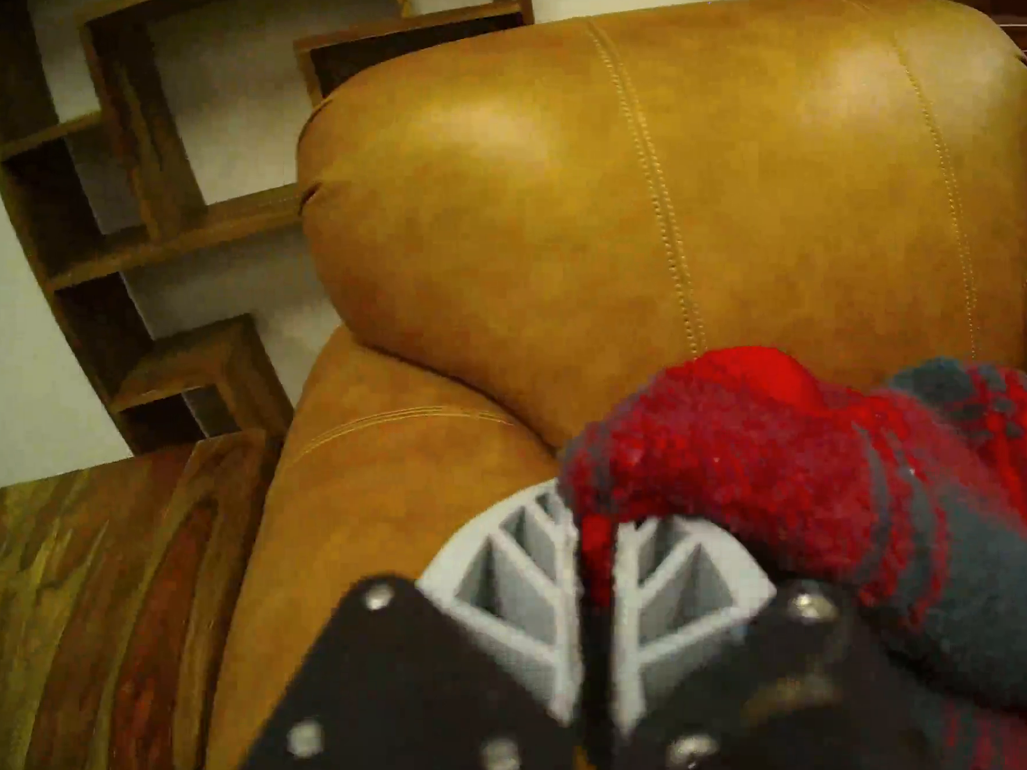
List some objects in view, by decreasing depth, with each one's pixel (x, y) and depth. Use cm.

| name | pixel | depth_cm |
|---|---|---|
| wooden shelf unit | [227, 372] | 119.7 |
| wooden shelf unit | [231, 220] | 110.4 |
| wooden shelf unit | [325, 61] | 104.0 |

